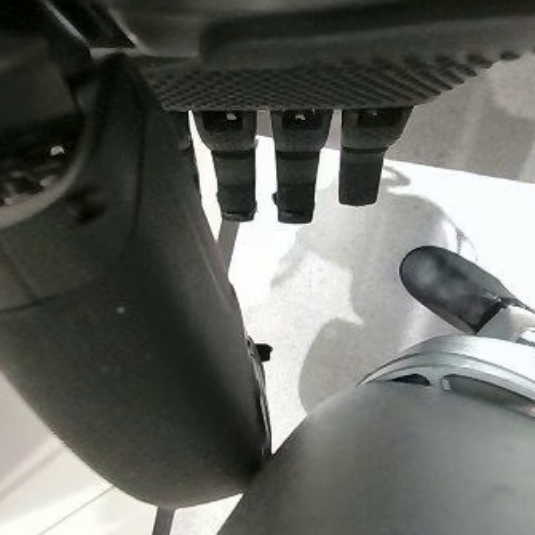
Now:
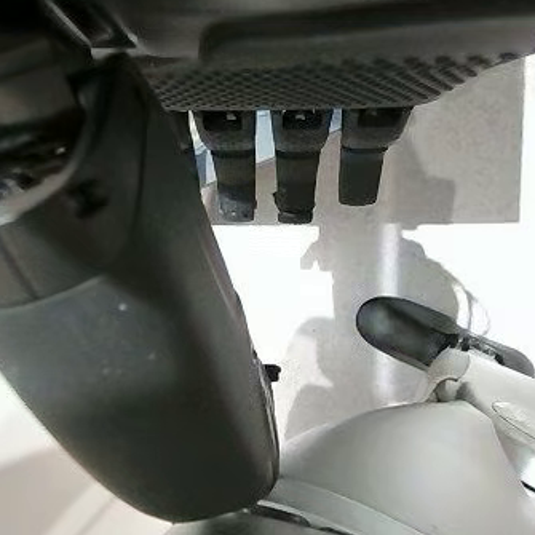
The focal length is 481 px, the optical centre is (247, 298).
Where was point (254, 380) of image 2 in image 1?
on the gripper
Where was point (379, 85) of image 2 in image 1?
on the gripper
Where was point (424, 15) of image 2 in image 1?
on the gripper
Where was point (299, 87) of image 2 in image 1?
on the gripper
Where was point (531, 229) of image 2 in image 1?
out of view
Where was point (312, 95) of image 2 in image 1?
on the gripper
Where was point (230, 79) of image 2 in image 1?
on the gripper
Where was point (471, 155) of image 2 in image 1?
out of view
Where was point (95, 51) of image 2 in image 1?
on the gripper
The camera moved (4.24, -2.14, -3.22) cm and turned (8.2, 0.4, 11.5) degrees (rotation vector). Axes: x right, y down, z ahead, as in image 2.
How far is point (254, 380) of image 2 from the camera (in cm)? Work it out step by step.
Same point in image 1: it moves with the camera, so can't triangulate
Estimated depth ≈ 7.5 cm
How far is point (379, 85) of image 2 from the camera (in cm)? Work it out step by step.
Same point in image 1: it moves with the camera, so can't triangulate
Estimated depth ≈ 7.6 cm
